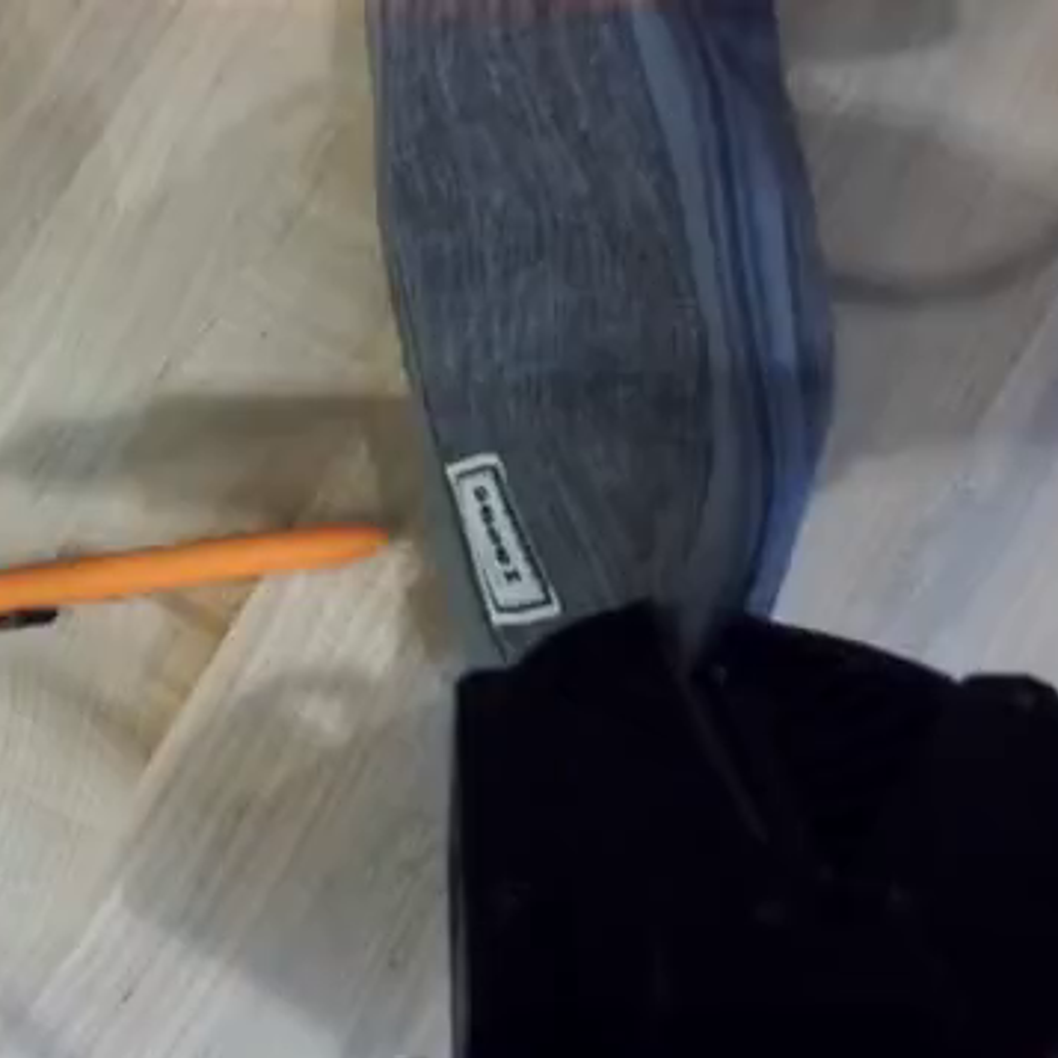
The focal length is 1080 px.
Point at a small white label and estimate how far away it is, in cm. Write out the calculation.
Pixel: (517, 594)
Edges: (473, 456), (527, 619)
Span in the image = sqrt((527 - 473)**2 + (619 - 456)**2) = 172 px
True span ~ 3.8 cm
Depth = focal length * true span / span in the image = 1080 * 3.8 / 172 = 23.9 cm
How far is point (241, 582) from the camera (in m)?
0.27
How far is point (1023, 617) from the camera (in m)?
0.28
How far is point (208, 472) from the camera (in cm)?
26.8
